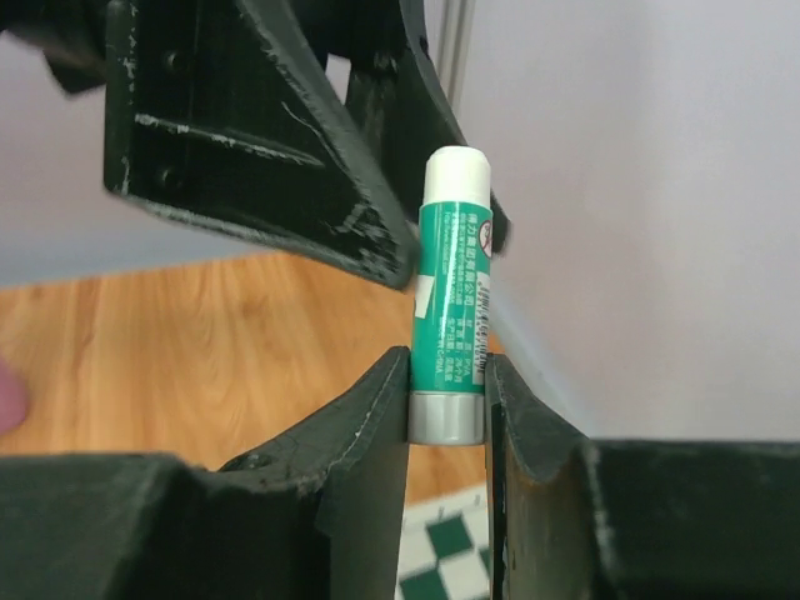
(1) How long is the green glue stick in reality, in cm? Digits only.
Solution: 7.4
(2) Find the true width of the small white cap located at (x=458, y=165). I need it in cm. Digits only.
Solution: 1.7
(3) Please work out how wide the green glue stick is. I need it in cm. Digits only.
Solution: 1.8
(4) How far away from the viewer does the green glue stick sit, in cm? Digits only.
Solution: 12.8
